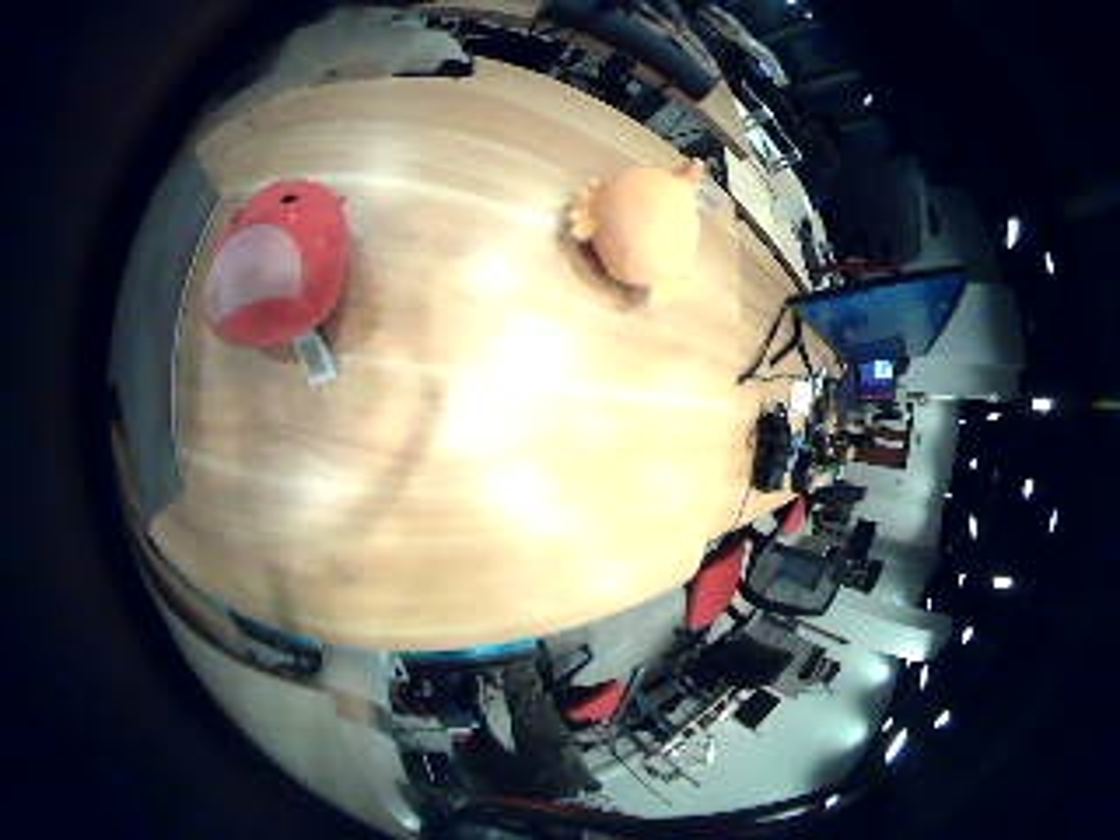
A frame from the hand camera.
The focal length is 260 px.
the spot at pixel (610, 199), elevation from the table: 6.0 centimeters.
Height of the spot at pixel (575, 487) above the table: 0.0 centimeters.
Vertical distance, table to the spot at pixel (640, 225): 7.5 centimeters.
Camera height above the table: 23.1 centimeters.
